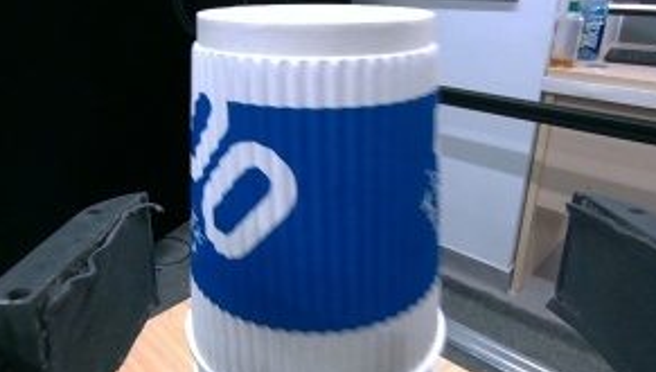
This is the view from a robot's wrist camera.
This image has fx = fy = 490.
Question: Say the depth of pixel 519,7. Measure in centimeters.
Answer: 132.0 centimeters

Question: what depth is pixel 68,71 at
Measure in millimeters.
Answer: 1121 millimeters

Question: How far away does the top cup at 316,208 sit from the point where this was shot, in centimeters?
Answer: 10.7 centimeters

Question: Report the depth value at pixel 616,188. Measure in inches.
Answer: 52.9 inches

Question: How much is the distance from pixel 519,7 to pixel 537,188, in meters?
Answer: 0.525 meters

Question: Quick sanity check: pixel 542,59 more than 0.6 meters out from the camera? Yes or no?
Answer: yes

